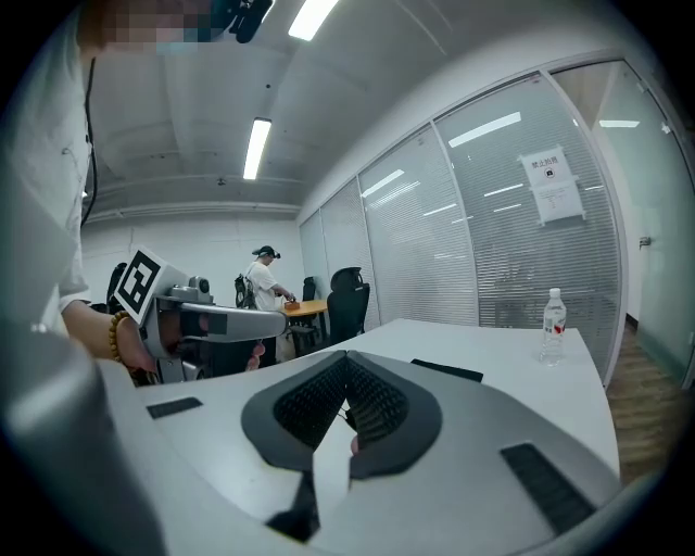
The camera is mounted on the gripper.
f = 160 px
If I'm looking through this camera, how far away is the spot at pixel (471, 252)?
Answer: 105.5 centimeters
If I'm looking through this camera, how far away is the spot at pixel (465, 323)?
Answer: 113.6 centimeters
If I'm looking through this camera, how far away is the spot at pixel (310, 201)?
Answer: 310.9 centimeters
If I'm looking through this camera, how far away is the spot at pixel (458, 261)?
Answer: 114.8 centimeters
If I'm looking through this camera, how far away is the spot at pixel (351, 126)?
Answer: 190.6 centimeters
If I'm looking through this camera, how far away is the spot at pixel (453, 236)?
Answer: 115.7 centimeters
